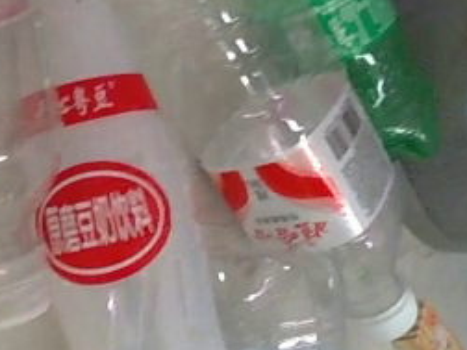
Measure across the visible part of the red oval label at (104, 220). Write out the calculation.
True span ≈ 3.7 cm
Edges: (104, 162), (104, 284)
Apparent span = 284 − 162 = 122 px
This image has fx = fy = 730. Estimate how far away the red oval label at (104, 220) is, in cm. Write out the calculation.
Distance = focal length × true span / apparent span = 730 × 3.7 / 122 = 22.1 cm
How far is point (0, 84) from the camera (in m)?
0.25
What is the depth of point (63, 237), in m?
0.22
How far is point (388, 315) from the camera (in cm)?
32.6
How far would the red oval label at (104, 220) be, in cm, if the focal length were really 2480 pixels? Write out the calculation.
Distance = focal length × true span / apparent span = 2480 × 3.7 / 122 = 75.2 cm
